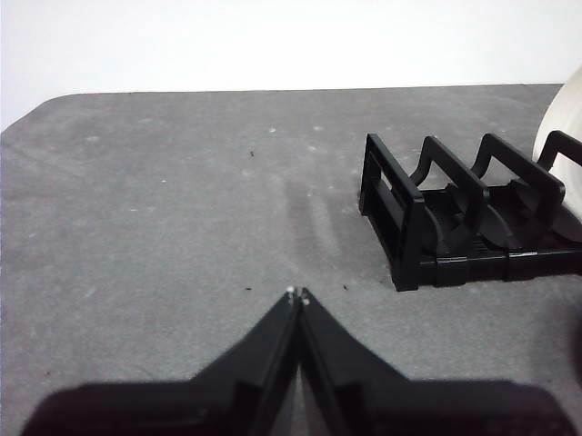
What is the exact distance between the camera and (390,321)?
280 mm

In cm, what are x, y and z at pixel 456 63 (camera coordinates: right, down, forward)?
(28.8, -28.2, 75.1)

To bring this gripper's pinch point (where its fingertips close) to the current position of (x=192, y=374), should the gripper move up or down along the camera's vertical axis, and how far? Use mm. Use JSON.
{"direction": "down", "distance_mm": 65}

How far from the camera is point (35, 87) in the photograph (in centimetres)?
70.7

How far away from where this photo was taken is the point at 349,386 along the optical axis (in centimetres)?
6.5

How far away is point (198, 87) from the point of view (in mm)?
735

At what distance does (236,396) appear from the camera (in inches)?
2.21

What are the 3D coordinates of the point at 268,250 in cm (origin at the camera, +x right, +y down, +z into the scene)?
(-2.4, 2.7, 34.5)

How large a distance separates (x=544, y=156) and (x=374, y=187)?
0.547ft

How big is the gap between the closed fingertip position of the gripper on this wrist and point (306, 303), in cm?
1.6

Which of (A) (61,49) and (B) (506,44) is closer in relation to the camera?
(A) (61,49)

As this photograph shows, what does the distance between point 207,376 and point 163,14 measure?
2.357 feet

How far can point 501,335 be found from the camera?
10.65 inches

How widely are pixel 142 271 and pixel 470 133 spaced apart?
464 mm

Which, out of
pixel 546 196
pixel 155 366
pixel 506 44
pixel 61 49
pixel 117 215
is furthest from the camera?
pixel 506 44

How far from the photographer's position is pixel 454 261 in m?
0.30

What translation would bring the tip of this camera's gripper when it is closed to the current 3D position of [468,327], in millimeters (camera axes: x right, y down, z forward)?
(114, 46, 144)

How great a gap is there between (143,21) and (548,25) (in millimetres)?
694

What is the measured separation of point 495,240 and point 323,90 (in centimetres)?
49.8

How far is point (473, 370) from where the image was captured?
0.815ft

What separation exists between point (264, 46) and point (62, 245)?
0.50 m

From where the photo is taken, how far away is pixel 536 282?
314 mm

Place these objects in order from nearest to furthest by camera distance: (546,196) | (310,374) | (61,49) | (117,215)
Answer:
1. (310,374)
2. (546,196)
3. (117,215)
4. (61,49)

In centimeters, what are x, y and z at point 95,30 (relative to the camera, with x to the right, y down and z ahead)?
(-32.8, -30.5, 67.1)

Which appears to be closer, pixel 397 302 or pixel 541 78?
pixel 397 302

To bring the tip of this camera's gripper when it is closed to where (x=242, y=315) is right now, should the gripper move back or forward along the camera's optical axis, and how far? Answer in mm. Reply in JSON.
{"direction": "forward", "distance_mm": 150}

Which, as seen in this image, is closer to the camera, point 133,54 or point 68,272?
point 68,272
